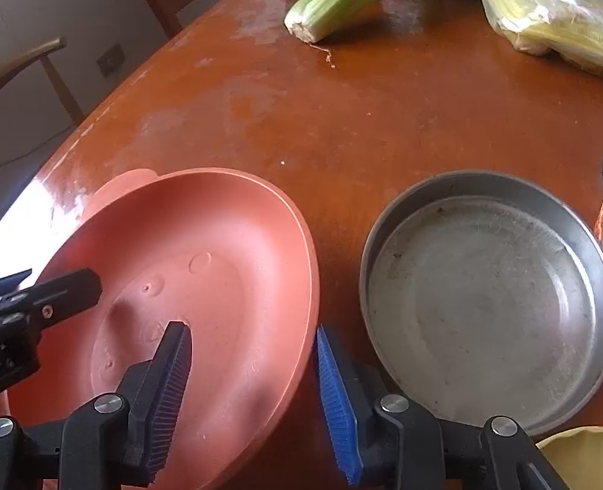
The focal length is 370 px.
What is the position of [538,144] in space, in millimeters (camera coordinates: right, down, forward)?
(176, -71, 226)

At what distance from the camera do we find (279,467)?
0.14 meters

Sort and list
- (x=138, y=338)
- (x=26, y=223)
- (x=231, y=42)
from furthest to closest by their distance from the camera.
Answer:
(x=231, y=42)
(x=26, y=223)
(x=138, y=338)

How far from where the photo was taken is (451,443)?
2.75 inches

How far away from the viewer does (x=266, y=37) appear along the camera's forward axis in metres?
0.34

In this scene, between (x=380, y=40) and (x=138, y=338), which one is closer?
(x=138, y=338)

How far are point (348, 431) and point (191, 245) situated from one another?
0.12 metres

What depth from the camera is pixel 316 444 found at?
0.14 meters

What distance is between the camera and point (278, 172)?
0.23 metres

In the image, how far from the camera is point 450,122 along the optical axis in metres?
0.24

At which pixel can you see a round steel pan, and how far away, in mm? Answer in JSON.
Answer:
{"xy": [491, 299], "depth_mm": 169}

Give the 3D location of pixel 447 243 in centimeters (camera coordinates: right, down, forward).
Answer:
(7.8, 0.0, 18.8)

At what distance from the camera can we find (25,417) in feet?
0.35

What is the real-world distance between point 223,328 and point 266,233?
42mm

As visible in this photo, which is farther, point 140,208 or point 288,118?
point 288,118

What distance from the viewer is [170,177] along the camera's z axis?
0.17 m

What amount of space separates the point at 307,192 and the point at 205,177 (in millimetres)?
72

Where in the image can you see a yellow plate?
[600, 487]

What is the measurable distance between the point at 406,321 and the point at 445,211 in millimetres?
69
